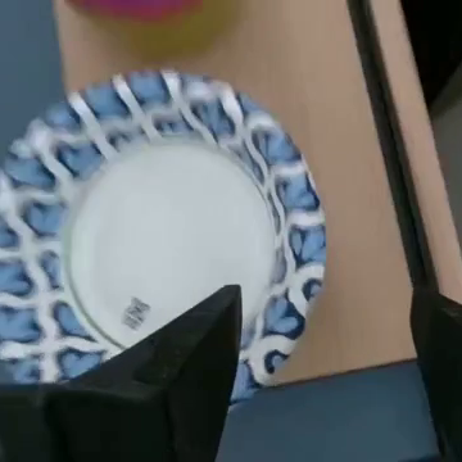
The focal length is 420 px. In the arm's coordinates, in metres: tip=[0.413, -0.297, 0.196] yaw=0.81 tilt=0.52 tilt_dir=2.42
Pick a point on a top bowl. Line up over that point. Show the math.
Top bowl: pixel (152, 231)
Spot straight below the gripper: (316, 302)
Gap right in the image: about -0.094 m
Gap up in the image: about 0.041 m
Image right, in the arm's axes = (cos(yaw), sin(yaw)) = (cos(0.81), sin(0.81)) = (0.689, 0.724)
Image up, in the arm's axes = (-sin(yaw), cos(yaw)) = (-0.724, 0.689)
Move = gap right * image right + gap up * image up = -0.094 * (0.689, 0.724) + 0.041 * (-0.724, 0.689) = (-0.094, -0.040) m
New position = tip + move = (0.413, -0.297) + (-0.094, -0.040) = (0.319, -0.337) m
Distance to move = sqrt((-0.094)^2 + (-0.040)^2) = 0.102 m
Lined up already (within 0.02 m)? 0.102 >= 0.02, so no
